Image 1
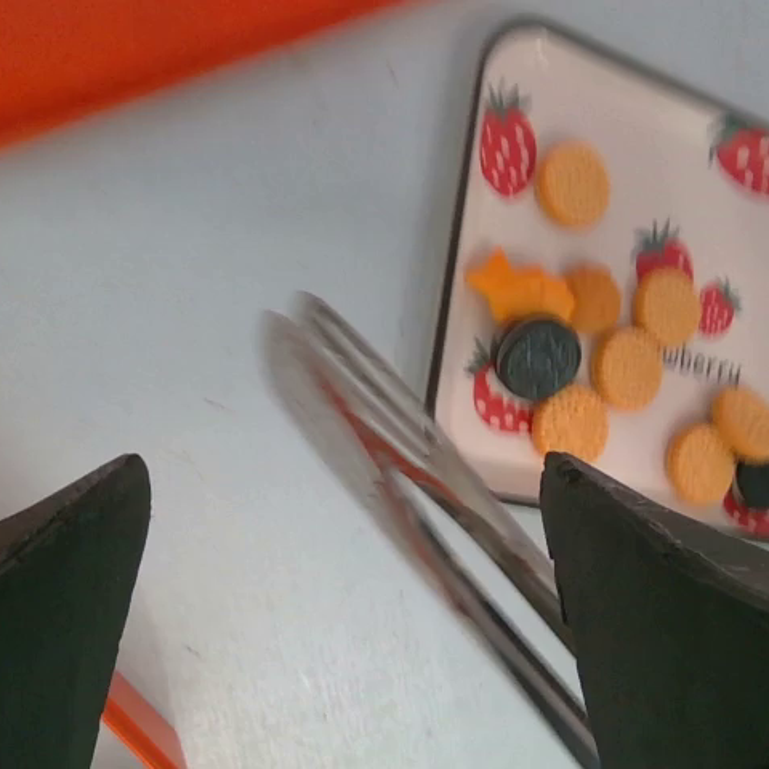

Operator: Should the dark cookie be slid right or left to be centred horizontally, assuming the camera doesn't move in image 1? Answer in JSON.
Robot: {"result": "left"}
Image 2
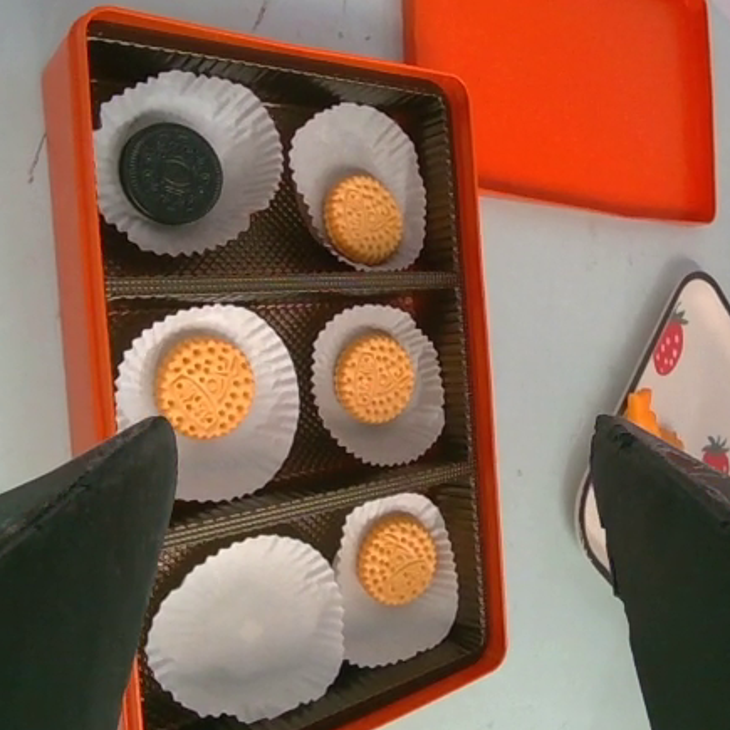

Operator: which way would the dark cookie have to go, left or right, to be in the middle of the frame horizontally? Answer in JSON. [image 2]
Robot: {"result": "right"}
